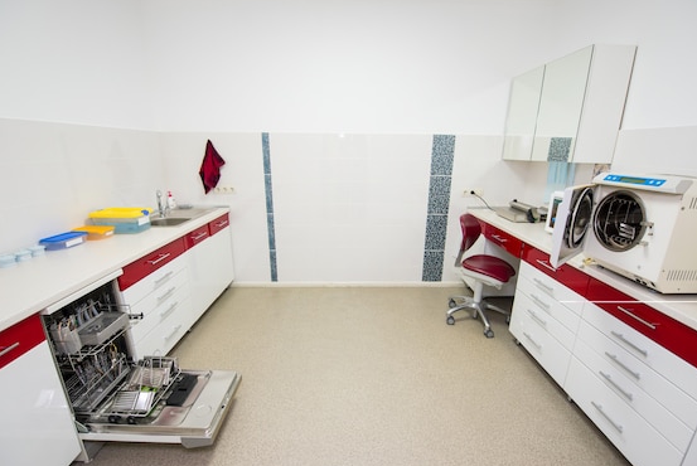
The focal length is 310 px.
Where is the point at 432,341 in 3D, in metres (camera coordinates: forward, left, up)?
(2.51, -0.70, -0.90)

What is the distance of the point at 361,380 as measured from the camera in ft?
6.87

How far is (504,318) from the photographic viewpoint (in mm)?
2861

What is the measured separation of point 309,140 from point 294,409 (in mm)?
2398

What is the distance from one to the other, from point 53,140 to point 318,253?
7.40 ft

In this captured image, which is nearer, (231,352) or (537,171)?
(231,352)

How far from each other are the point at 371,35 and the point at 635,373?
319 centimetres

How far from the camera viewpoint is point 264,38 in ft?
9.77

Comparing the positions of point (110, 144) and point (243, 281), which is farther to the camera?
point (243, 281)

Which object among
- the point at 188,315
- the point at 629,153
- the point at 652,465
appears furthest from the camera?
the point at 188,315

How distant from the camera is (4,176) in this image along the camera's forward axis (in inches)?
67.8

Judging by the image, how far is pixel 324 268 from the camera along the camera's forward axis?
3.48 metres

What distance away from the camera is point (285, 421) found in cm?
178

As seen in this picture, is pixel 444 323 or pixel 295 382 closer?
pixel 295 382

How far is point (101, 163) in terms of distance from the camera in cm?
240

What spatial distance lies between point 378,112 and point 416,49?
671mm

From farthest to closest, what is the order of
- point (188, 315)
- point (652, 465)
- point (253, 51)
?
1. point (253, 51)
2. point (188, 315)
3. point (652, 465)

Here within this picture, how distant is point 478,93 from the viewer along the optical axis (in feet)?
10.1

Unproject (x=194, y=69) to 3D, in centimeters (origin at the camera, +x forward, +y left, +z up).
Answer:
(304, 148, 157)

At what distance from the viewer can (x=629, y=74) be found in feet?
6.80

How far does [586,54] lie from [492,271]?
164cm

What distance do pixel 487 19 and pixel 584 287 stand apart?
2632 millimetres

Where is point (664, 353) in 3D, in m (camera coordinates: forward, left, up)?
(1.27, -1.34, -0.51)
